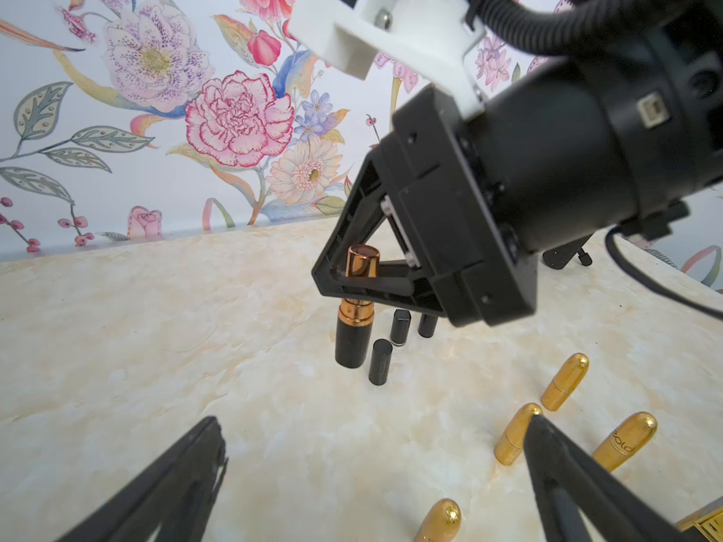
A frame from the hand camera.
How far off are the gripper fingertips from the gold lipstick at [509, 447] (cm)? Distance is 22.9 centimetres.
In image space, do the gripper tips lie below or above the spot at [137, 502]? The gripper tips appear above the spot at [137, 502] in the photo.
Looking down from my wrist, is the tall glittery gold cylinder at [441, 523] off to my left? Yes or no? no
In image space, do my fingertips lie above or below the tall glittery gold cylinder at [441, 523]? In the frame, the fingertips are above the tall glittery gold cylinder at [441, 523].
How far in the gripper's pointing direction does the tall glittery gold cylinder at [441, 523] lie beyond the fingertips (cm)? 3.6 centimetres or so.
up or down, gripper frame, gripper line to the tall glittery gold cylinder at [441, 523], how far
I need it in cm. 12.9 centimetres down.
